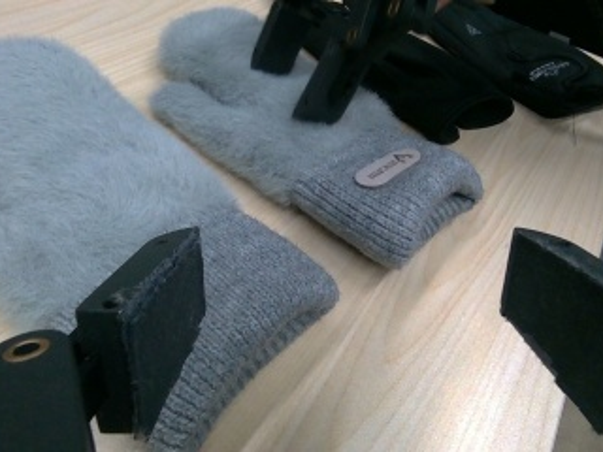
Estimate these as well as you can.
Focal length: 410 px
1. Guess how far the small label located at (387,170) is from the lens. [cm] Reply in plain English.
The depth of the small label located at (387,170) is 18.6 centimeters.
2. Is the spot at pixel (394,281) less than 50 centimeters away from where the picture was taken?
Yes.
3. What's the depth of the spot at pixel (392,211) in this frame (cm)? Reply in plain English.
The distance from the camera to the spot at pixel (392,211) is 16.9 centimeters.
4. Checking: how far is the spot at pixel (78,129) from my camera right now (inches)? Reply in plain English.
The spot at pixel (78,129) lies at roughly 7.7 inches from the camera.
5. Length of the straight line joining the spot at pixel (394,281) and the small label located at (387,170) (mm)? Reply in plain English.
The distance from the spot at pixel (394,281) to the small label located at (387,170) is 52 millimeters.
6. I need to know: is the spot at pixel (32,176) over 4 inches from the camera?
Yes.
